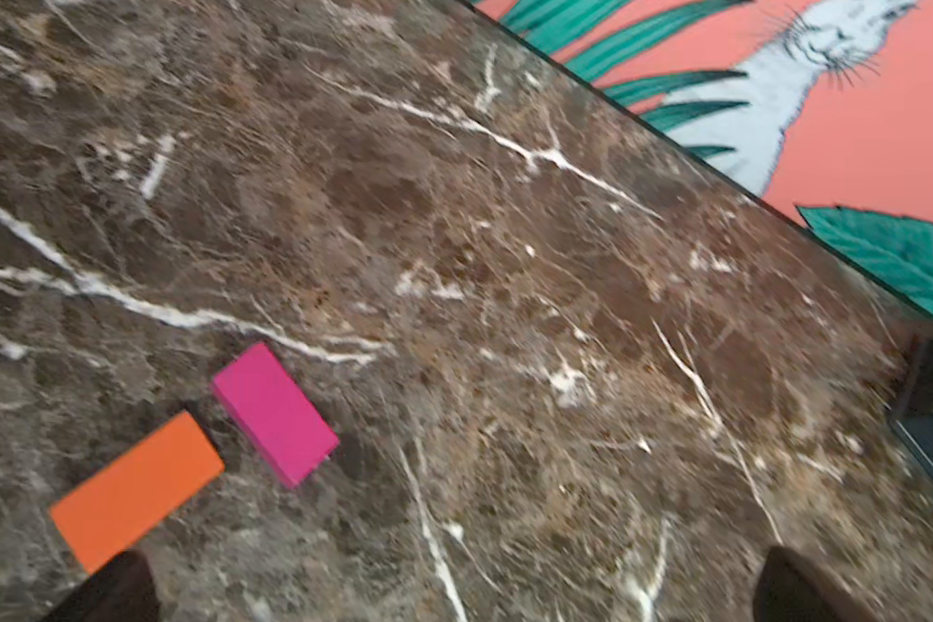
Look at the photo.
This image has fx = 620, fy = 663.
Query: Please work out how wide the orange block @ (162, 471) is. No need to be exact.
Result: Approximately 30 millimeters.
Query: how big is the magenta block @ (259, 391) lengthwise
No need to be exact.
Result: Approximately 60 millimeters.
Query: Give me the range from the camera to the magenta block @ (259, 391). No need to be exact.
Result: Approximately 290 millimeters.
